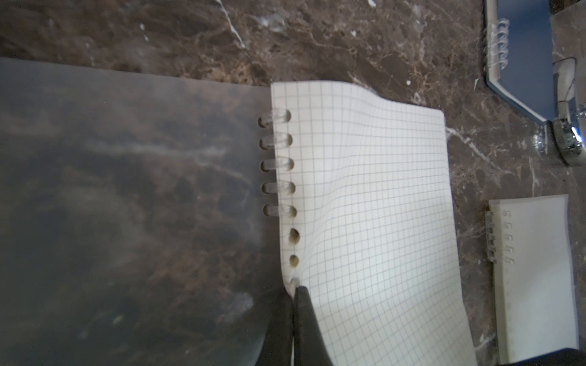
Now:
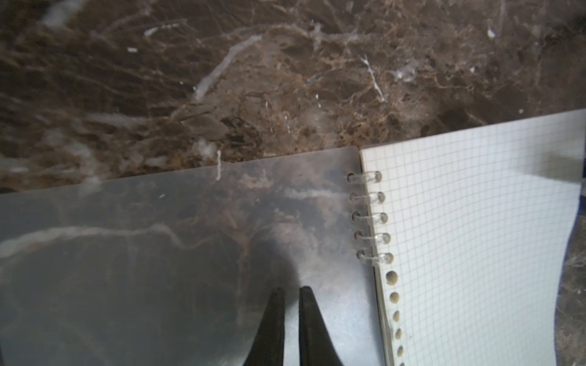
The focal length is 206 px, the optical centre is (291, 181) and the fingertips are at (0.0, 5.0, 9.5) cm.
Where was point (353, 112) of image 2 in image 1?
[200, 54]
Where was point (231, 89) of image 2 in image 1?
out of view
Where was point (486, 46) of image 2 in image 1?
[368, 13]
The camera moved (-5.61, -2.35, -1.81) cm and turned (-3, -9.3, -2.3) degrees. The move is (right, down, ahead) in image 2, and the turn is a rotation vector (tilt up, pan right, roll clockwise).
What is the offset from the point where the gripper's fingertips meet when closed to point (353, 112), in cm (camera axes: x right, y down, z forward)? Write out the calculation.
Match in image 1: (200, 54)
Lens distortion: small
Without the rotation = (200, 54) rotated by (3, 9.3, 2.3) degrees = (240, 43)
Parallax in x = 240 - 353 = -113 px
Pixels from centre = 240 - 291 = -51 px
Depth = (focal length · move right - pixels from centre · move ahead) / parallax = (206 · (-5.61) - (-51) · (-1.81)) / (-113) = (-1155.66 - 92.31) / (-113) = -1247.97 / (-113) = 11.0 cm
Right of the camera ≈ 3.4 cm
Down from the camera ≈ -3.5 cm
Offset = (right, down, depth) - fingertips = (3.4, -3.5, 11.0) - (0.0, 5.0, 9.5) = (3.4, -8.5, 1.5) cm
Between the fingers? no
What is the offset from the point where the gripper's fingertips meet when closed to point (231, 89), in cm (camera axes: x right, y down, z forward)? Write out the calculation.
Match in image 1: out of view, so can't triangulate
Estimated depth ≈ 9.3 cm
Right of the camera ≈ -2.7 cm
Down from the camera ≈ -3.9 cm
Offset = (right, down, depth) - fingertips = (-2.7, -3.9, 9.3) - (0.0, 5.0, 9.5) = (-2.7, -8.9, -0.2) cm
Between the fingers? no
